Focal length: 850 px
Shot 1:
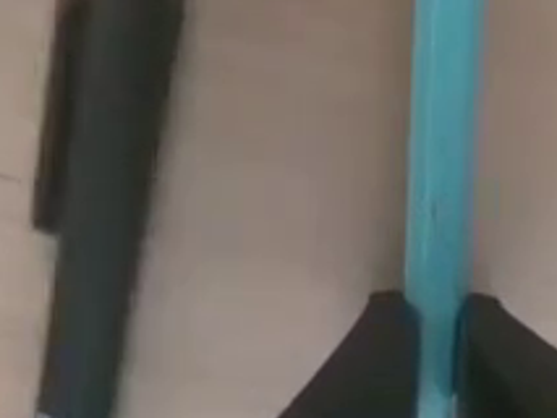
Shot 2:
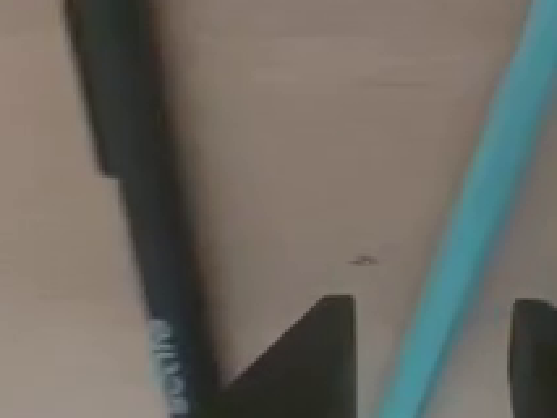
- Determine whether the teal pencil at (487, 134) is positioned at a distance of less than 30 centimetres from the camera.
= yep
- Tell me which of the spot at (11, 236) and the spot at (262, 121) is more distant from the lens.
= spot at (11, 236)
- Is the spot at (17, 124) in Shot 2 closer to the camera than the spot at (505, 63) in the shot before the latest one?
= nope
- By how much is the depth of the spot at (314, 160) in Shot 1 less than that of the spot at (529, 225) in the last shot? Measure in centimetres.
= 2.7
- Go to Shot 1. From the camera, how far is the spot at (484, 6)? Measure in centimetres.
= 9.2
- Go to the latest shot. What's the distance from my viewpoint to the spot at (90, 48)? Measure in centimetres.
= 13.2
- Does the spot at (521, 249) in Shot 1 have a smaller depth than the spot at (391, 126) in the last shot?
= yep
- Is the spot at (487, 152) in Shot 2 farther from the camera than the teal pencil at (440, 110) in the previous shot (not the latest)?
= yep
